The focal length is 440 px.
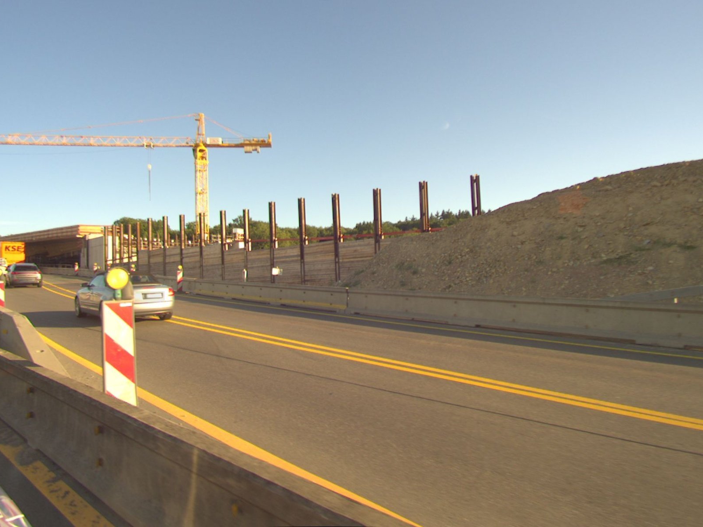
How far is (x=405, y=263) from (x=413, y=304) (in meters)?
7.06

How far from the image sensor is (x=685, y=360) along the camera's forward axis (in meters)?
7.21

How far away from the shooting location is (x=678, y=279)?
1213 cm

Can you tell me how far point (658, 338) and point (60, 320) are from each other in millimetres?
14946

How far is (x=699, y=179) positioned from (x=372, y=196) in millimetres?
15474

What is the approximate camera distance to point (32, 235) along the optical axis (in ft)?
213

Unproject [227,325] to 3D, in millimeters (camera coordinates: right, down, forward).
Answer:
(-3237, 1567, 11243)

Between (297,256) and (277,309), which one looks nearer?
(277,309)

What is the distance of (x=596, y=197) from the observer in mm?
16856

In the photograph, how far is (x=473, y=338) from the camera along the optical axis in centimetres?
943

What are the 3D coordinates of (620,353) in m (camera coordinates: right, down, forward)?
(4.50, 1.47, 7.65)

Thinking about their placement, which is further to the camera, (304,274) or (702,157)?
(304,274)

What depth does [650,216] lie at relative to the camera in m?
14.8

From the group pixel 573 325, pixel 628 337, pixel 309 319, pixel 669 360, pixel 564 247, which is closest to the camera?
pixel 669 360

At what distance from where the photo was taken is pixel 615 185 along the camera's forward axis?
17.5 meters

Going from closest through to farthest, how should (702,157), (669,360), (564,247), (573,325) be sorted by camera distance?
(669,360)
(573,325)
(564,247)
(702,157)

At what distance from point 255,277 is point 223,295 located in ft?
43.7

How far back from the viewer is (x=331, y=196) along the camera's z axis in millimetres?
28650

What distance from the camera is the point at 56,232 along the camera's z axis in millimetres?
58770

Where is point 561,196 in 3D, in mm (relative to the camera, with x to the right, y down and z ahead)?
(8292, -2611, 17900)

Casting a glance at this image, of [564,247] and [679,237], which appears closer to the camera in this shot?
[679,237]

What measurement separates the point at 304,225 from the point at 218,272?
10.3 m

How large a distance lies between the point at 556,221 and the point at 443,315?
804 cm
